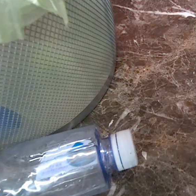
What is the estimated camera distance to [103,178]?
7.65 inches

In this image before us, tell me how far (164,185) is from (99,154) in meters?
0.075

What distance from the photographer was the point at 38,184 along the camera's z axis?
0.197 metres

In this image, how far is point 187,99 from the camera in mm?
250

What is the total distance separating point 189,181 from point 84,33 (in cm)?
15.8

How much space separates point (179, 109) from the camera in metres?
0.247

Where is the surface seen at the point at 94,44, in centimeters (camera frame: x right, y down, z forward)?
(-0.1, -4.4, 21.4)

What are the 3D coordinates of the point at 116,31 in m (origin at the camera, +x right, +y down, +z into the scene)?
(0.027, -0.083, 0.318)

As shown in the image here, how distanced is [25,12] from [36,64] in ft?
0.217

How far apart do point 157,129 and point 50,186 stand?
0.112 metres

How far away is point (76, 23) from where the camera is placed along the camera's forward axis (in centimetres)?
18.0

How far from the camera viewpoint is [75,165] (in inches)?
7.69

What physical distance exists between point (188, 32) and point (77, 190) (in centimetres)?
22.4

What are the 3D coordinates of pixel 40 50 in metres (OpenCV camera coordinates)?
(-0.035, -0.030, 0.176)

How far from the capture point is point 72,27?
17.9 centimetres

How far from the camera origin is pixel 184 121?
0.239m

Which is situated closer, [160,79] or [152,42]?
[160,79]

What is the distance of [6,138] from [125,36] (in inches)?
6.79

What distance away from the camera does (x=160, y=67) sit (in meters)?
0.277
